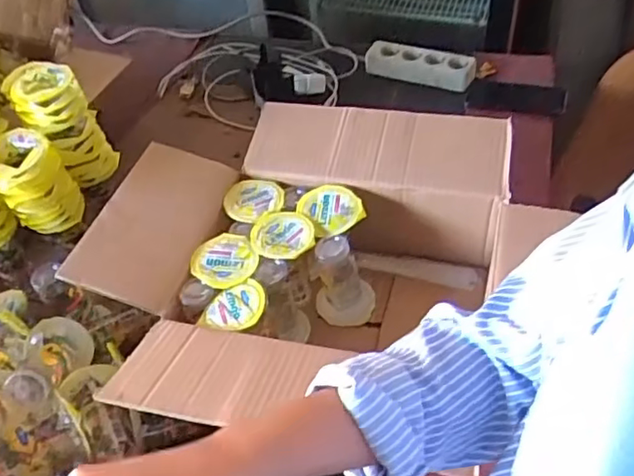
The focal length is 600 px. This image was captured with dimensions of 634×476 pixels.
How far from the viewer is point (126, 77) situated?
41.82 inches

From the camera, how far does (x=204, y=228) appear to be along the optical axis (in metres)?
0.73

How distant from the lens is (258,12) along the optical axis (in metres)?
1.32

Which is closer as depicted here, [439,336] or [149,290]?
[439,336]

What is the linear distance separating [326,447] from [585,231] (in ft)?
0.64

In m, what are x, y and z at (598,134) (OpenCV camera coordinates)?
(0.567, -0.207, 1.213)

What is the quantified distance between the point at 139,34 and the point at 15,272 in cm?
69.0

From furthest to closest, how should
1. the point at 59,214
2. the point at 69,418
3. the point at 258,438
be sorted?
the point at 59,214 → the point at 69,418 → the point at 258,438

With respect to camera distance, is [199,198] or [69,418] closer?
[69,418]

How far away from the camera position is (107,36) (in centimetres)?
131.1

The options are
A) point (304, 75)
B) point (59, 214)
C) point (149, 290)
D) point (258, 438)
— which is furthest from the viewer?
point (304, 75)

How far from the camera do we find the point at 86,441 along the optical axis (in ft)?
1.96

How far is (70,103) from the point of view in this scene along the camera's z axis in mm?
728

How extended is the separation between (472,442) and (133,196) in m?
0.50

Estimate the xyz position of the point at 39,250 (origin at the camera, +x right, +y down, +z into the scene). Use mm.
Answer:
(-385, 17, 841)

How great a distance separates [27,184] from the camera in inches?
27.13

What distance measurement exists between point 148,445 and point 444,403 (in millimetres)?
401

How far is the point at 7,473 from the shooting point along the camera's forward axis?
22.18 inches

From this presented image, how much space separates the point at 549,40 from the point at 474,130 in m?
0.74

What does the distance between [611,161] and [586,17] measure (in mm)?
396

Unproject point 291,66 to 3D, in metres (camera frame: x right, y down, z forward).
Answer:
(-0.049, -0.326, 1.152)

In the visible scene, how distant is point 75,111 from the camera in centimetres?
73.8

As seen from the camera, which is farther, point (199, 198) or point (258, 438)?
point (199, 198)
